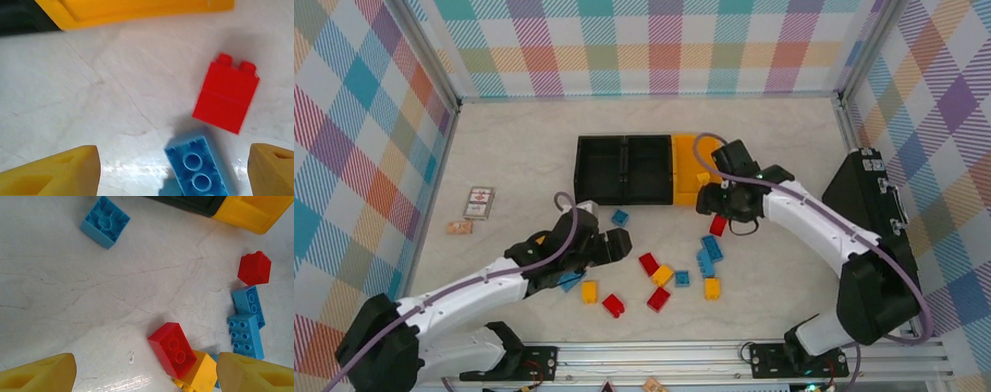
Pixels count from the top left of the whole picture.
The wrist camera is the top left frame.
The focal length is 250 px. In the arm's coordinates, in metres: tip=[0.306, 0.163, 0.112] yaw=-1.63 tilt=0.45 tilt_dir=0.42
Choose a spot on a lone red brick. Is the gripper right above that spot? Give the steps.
Lone red brick: pixel (225, 93)
Going straight down, the gripper lands at: (196, 110)
Error right in the picture ~ 0.017 m
Error up in the picture ~ 0.012 m
Picture right, in the arm's axes = (cos(yaw), sin(yaw)) = (cos(-1.63), sin(-1.63)) = (-0.059, -0.998)
Picture up, in the arm's axes = (-sin(yaw), cos(yaw)) = (0.998, -0.059)
Move = error right * picture right + error up * picture up = 0.017 * (-0.059, -0.998) + 0.012 * (0.998, -0.059) = (0.011, -0.018) m
Target = tip + move = (0.306, 0.163) + (0.011, -0.018) = (0.317, 0.145) m
Distance to move = sqrt(0.011**2 + (-0.018)**2) = 0.021 m
Lined up (within 0.02 m)? 0.021 >= 0.02, so no
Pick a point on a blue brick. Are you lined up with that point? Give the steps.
Blue brick: pixel (201, 182)
Going straight down, the gripper lands at: (196, 110)
Error right in the picture ~ 0.000 m
Error up in the picture ~ -0.055 m
Picture right, in the arm's axes = (cos(yaw), sin(yaw)) = (cos(-1.63), sin(-1.63)) = (-0.059, -0.998)
Picture up, in the arm's axes = (-sin(yaw), cos(yaw)) = (0.998, -0.059)
Move = error right * picture right + error up * picture up = 0.000 * (-0.059, -0.998) + (-0.055) * (0.998, -0.059) = (-0.055, 0.003) m
Target = tip + move = (0.306, 0.163) + (-0.055, 0.003) = (0.251, 0.166) m
Distance to move = sqrt((-0.055)**2 + 0.003**2) = 0.055 m
Lined up (within 0.02 m)? 0.055 >= 0.02, so no
